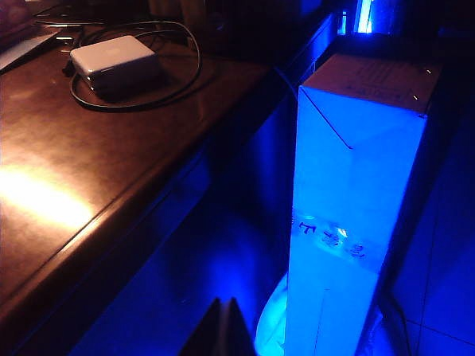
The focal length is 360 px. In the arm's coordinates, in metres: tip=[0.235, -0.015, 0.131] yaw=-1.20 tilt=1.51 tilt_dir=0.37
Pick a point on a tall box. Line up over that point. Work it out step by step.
Tall box: at (357, 197)
Where the gripper would land: below the picture
Offset right in the picture ≈ 0.099 m
Offset up in the picture ≈ 0.232 m
Picture right, in the arm's axes = (cos(yaw), sin(yaw)) = (cos(-1.20), sin(-1.20)) = (0.362, -0.932)
Picture up, in the arm's axes = (-sin(yaw), cos(yaw)) = (0.932, 0.362)
Move = offset right × picture right + offset up × picture up = 0.099 × (0.362, -0.932) + 0.232 × (0.932, 0.362) = (0.252, -0.008) m
New position = tip + move = (0.235, -0.015) + (0.252, -0.008) = (0.487, -0.023) m
Distance to move = √(0.252² + (-0.008)²) = 0.252 m
Already lined up (within 0.02 m)? 0.252 ≥ 0.02, so no
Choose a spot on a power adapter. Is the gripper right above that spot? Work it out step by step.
Power adapter: at (112, 60)
Where the gripper would land: below the picture
Offset right in the picture ≈ -0.161 m
Offset up in the picture ≈ 0.335 m
Picture right, in the arm's axes = (cos(yaw), sin(yaw)) = (cos(-1.20), sin(-1.20)) = (0.362, -0.932)
Picture up, in the arm's axes = (-sin(yaw), cos(yaw)) = (0.932, 0.362)
Move = offset right × picture right + offset up × picture up = -0.161 × (0.362, -0.932) + 0.335 × (0.932, 0.362) = (0.254, 0.271) m
New position = tip + move = (0.235, -0.015) + (0.254, 0.271) = (0.489, 0.256) m
Distance to move = √(0.254² + 0.271²) = 0.371 m
Lined up (within 0.02 m)? 0.371 ≥ 0.02, so no
